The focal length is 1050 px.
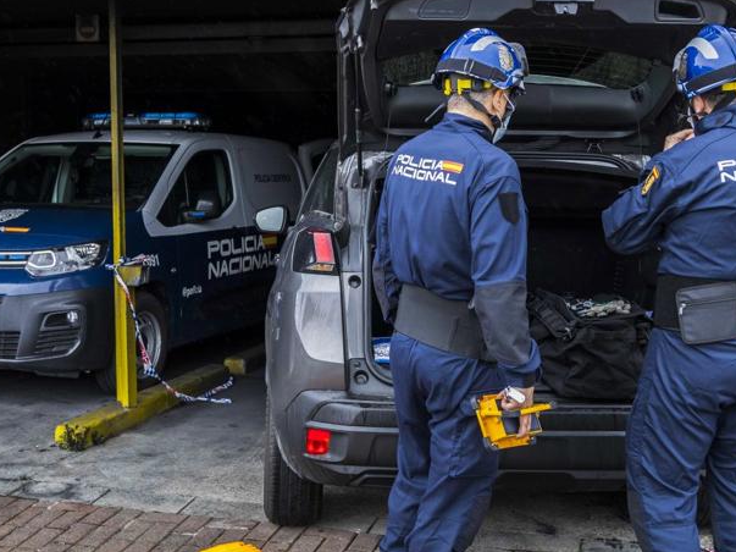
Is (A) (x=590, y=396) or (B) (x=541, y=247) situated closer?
(A) (x=590, y=396)

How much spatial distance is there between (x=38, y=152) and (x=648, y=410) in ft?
18.8

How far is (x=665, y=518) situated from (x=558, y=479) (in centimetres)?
71

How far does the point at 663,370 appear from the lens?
3529 millimetres

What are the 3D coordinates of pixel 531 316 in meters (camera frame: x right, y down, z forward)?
(0.66, 0.16, 4.41)

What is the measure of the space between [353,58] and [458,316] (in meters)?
1.62

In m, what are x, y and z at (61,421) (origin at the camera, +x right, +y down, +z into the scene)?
(-1.95, 0.93, 6.55)

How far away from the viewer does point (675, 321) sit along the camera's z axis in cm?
350

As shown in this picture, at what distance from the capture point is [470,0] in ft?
13.5

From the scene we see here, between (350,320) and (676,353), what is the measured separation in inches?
49.4

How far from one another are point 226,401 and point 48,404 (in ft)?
3.98

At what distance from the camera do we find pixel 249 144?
8714 mm

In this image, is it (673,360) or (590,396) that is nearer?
(673,360)

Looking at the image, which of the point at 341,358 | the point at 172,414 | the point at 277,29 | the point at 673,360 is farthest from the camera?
the point at 277,29

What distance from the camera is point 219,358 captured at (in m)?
8.80

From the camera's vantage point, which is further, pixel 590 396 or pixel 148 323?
pixel 148 323

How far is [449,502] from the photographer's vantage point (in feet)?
11.5

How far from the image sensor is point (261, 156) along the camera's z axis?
29.0 feet

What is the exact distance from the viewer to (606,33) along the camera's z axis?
4.49m

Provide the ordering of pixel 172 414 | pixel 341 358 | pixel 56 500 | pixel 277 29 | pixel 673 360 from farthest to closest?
pixel 277 29
pixel 172 414
pixel 56 500
pixel 341 358
pixel 673 360

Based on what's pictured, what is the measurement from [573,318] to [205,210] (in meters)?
3.98

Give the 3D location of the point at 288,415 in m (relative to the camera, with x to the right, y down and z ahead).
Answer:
(-0.32, 0.55, 4.14)

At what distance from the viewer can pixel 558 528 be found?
494 cm
